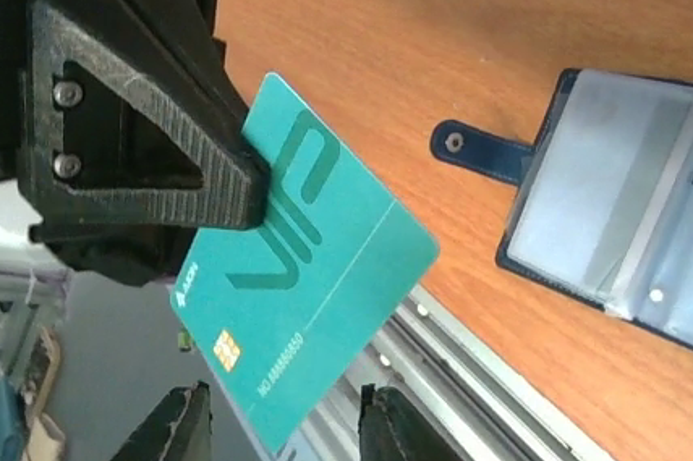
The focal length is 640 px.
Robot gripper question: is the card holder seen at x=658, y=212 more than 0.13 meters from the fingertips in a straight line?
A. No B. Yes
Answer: B. Yes
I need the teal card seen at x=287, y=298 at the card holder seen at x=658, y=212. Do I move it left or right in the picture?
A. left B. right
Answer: B. right
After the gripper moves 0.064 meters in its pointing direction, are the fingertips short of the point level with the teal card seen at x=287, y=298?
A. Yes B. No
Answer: B. No
